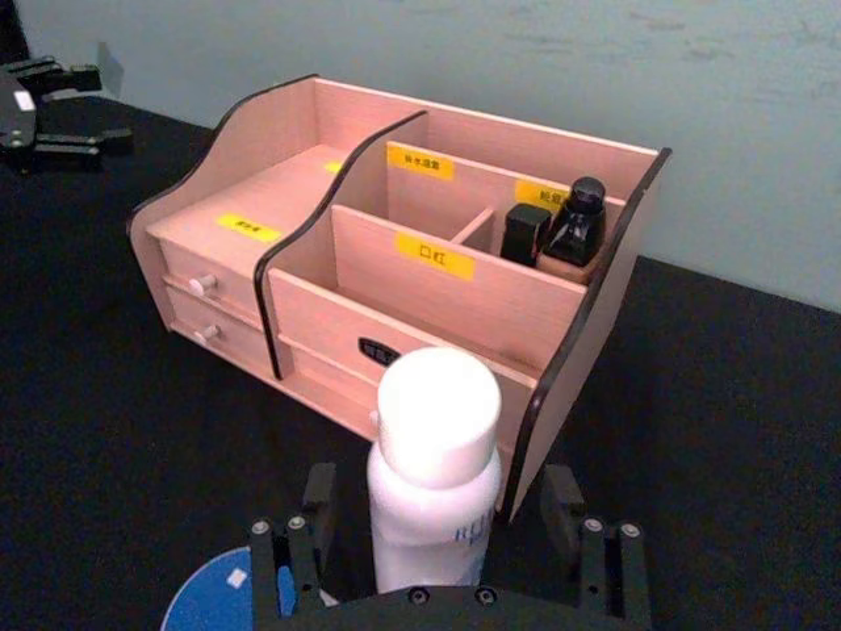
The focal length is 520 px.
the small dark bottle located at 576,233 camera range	26cm
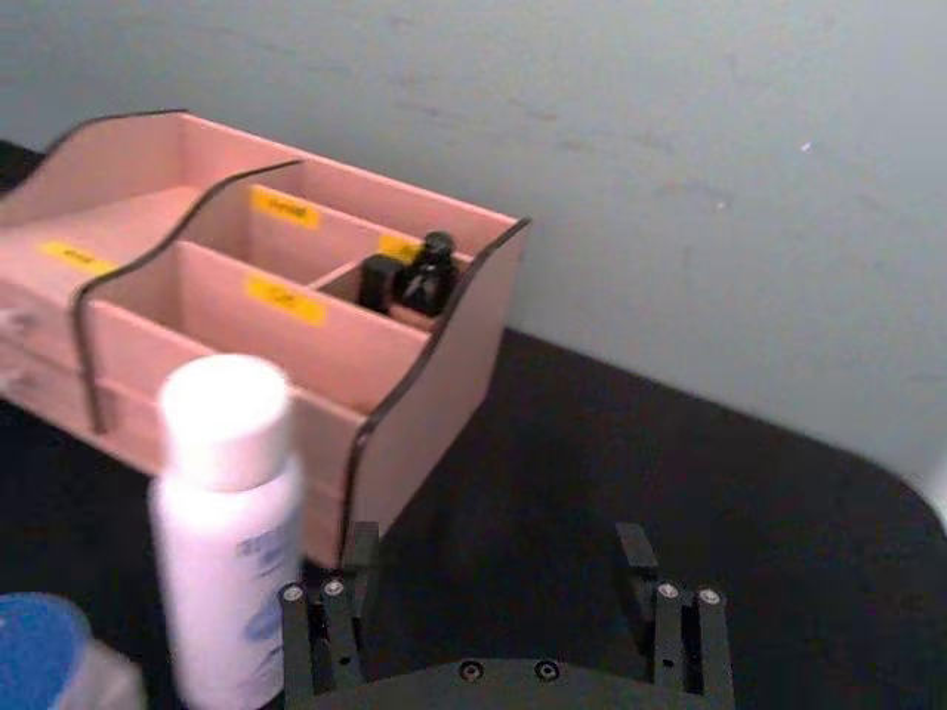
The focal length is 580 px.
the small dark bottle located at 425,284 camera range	30cm
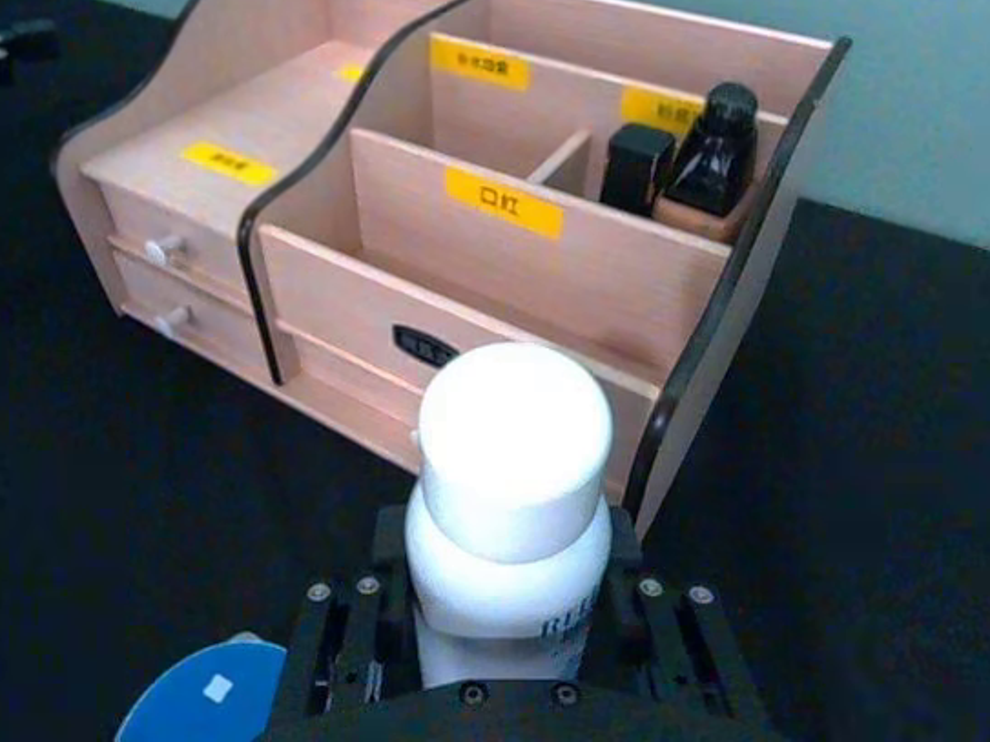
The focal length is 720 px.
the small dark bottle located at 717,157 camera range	24cm
